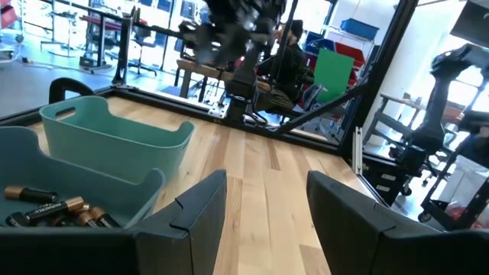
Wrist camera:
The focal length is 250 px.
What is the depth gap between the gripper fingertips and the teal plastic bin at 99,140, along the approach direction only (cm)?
20.8 centimeters
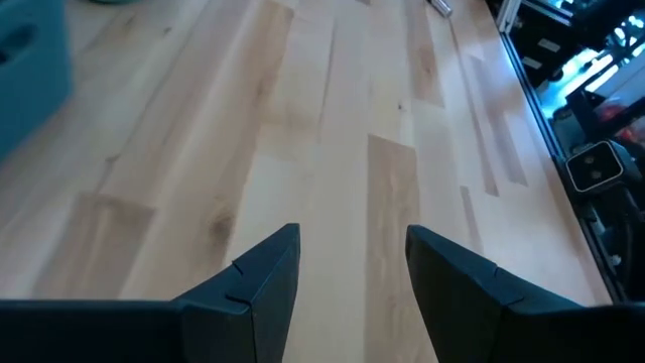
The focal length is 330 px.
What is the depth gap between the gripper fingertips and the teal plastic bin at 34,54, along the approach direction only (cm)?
6.7 centimeters
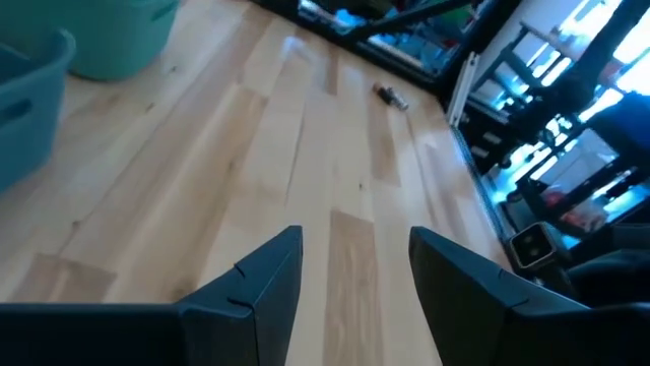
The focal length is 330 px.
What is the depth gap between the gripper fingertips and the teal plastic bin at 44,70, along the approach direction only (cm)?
7.1 centimeters
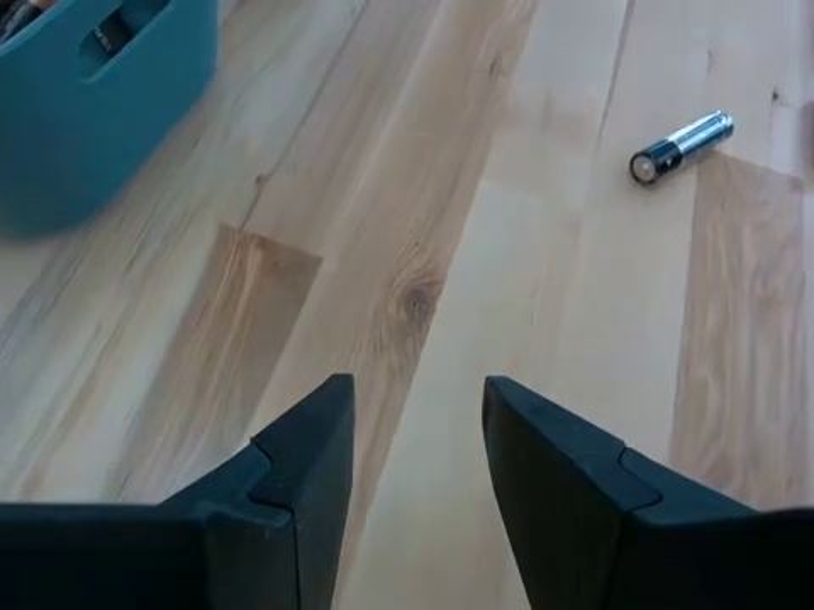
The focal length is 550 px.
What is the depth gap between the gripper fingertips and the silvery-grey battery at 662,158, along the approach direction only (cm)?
13.0 centimeters
